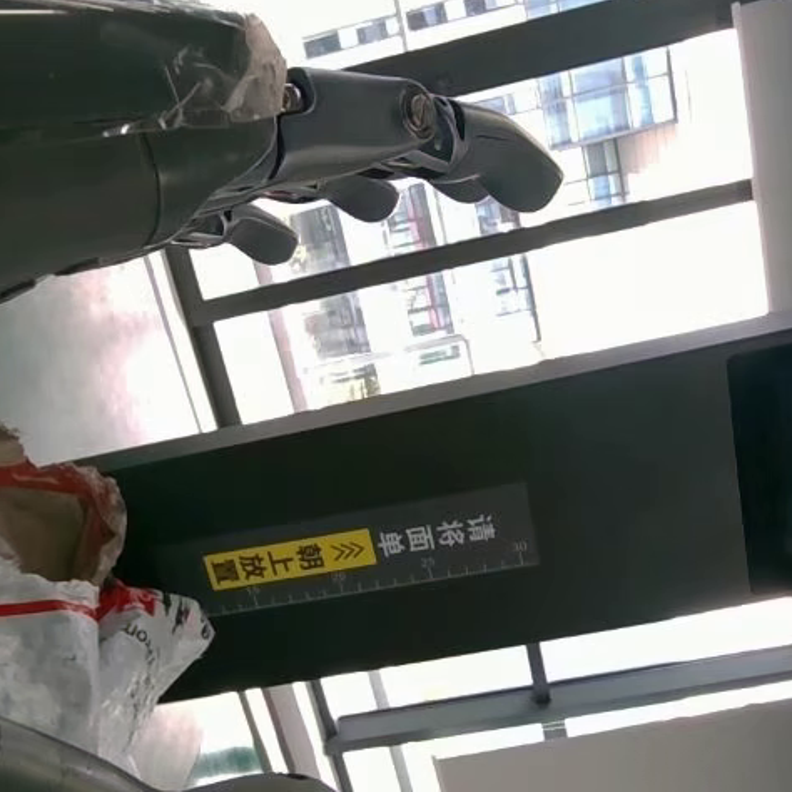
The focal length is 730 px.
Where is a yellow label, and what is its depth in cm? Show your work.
Location: (338, 550)
Edges: (208, 574), (371, 546)
Apparent size = √((371 - 208)² + (574 - 546)²) = 165 px
True size ≈ 8.0 cm
Depth = focal length × true size / apparent size = 730 × 8.0 / 165 = 35.4 cm
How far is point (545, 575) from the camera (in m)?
0.328
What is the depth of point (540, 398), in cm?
30.6
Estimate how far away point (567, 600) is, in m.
0.331
